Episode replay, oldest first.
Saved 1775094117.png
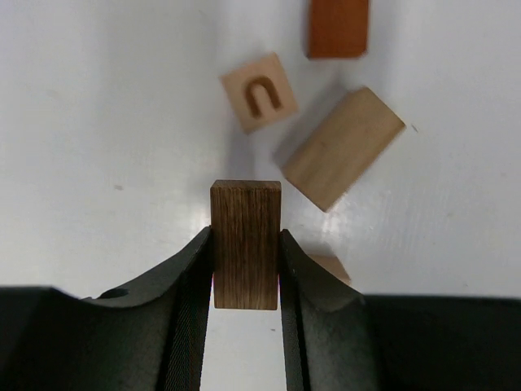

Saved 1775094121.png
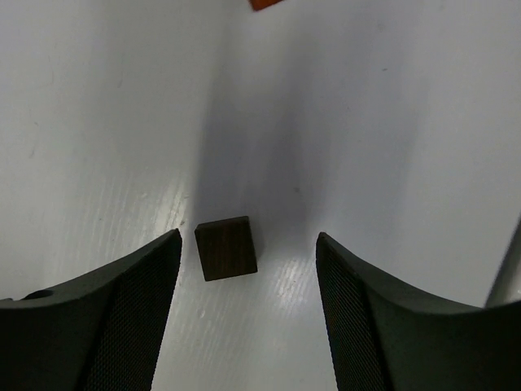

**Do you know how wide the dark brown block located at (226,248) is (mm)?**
30

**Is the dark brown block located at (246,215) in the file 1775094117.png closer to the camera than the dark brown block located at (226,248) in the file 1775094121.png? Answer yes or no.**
Yes

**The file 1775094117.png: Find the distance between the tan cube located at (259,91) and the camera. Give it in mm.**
153

